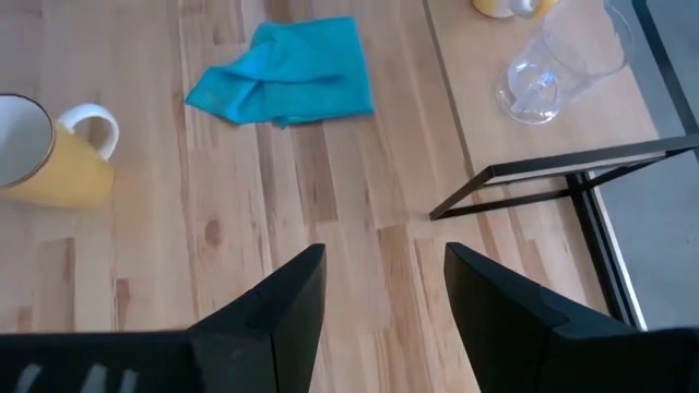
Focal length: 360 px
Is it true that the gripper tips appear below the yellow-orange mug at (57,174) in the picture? yes
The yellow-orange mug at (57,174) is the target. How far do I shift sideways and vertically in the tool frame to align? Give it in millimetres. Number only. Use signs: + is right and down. -299, 42
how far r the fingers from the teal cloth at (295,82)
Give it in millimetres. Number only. 407
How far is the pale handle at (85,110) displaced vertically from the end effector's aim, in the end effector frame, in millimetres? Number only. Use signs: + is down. -13
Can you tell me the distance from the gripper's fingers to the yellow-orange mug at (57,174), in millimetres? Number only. 378
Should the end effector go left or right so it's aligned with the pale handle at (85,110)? left
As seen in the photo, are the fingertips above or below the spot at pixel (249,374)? above
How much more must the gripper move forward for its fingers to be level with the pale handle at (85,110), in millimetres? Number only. 262
